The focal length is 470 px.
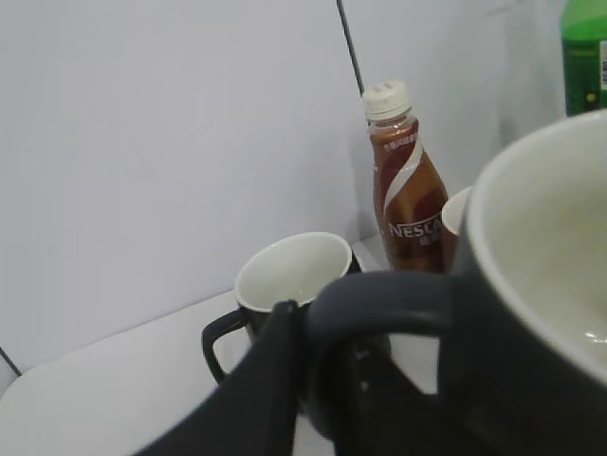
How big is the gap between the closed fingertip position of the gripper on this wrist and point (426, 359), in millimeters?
220

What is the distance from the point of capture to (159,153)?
0.401 meters

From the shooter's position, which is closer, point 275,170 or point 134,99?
point 134,99

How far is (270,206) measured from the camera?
439mm

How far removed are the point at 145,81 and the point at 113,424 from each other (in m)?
0.265

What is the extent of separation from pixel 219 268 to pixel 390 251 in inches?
6.80

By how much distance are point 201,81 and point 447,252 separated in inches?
9.35

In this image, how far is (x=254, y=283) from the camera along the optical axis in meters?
0.316

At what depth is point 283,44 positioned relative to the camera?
38.8cm

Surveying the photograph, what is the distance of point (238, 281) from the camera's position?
1.002 feet

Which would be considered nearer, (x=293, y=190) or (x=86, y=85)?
(x=86, y=85)

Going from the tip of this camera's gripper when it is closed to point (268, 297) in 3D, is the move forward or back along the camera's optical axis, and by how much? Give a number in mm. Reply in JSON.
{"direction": "forward", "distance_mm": 201}

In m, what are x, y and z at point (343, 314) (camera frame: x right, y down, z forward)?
(0.007, 0.019, 0.087)

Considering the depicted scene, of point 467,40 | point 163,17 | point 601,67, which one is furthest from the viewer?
point 467,40

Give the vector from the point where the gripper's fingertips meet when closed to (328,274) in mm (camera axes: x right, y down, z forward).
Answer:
(15, 11, 199)

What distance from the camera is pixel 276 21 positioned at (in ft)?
1.249

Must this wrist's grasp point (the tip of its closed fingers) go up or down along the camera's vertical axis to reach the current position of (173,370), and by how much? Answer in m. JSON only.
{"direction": "down", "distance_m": 0.097}

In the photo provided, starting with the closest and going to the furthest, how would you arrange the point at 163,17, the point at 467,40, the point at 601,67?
the point at 601,67 → the point at 163,17 → the point at 467,40

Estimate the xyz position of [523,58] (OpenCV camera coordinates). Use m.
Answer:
(0.202, -0.141, 0.432)

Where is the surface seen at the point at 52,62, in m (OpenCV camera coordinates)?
(-0.192, -0.115, 0.361)

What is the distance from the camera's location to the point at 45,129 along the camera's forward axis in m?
0.377

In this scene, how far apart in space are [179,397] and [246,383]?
1.000 feet

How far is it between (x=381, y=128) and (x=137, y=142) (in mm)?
205

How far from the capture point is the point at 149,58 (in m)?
0.373

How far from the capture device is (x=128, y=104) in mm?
382

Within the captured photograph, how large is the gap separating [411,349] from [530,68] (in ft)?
0.946
